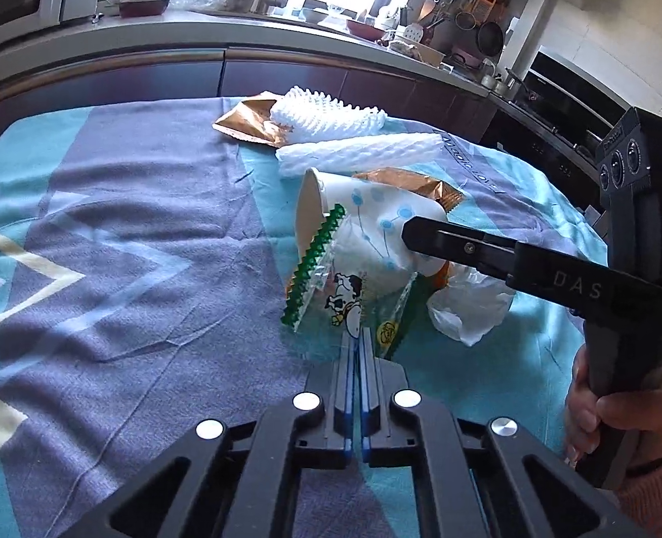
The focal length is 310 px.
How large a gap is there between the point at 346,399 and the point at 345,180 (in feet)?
0.415

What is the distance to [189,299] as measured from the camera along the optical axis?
0.149 metres

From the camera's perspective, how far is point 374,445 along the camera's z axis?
2.72 inches

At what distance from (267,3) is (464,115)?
1.052 m

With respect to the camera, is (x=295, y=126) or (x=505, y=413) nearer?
(x=505, y=413)

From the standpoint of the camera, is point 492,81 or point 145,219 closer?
point 145,219

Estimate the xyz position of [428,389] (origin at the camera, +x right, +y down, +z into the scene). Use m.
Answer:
(0.052, 0.066, 0.154)

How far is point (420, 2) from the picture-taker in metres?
1.157

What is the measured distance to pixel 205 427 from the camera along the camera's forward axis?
69 mm

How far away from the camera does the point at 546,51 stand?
1.251m

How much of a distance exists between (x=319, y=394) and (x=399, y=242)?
0.103 meters

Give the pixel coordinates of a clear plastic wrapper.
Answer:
(321, 265)

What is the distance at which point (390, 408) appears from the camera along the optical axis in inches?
3.13

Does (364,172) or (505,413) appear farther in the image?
(364,172)

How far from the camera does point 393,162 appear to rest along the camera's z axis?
0.204 metres

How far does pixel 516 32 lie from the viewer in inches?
51.24

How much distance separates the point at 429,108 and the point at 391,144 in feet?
3.547

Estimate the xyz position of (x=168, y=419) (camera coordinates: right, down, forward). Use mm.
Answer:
(-69, 63, 107)
